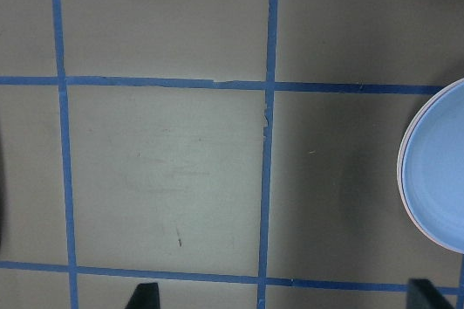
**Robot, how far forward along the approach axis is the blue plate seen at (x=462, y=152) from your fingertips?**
about 0.296 m

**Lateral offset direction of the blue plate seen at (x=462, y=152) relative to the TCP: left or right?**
right

